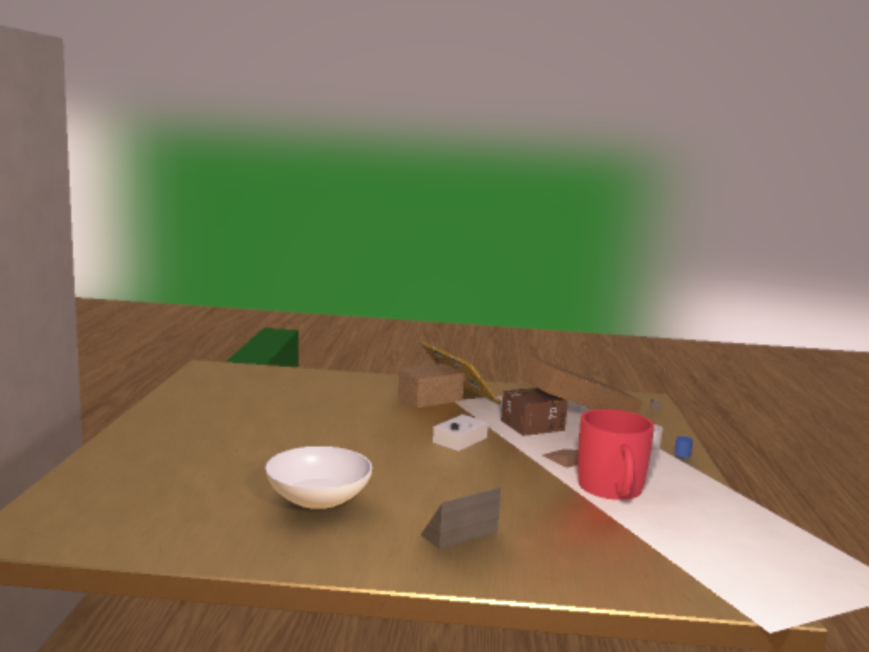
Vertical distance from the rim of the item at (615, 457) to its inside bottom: 8.4 cm
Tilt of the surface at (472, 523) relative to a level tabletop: 90 deg
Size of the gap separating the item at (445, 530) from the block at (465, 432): 20.3 cm
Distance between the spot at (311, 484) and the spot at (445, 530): 20.5 cm
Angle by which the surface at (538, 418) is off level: 90 deg
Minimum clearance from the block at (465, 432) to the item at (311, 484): 17.5 cm
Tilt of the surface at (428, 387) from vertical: 1 deg
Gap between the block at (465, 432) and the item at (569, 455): 9.1 cm
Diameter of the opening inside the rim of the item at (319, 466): 12.1 cm
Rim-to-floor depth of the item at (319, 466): 3.3 cm
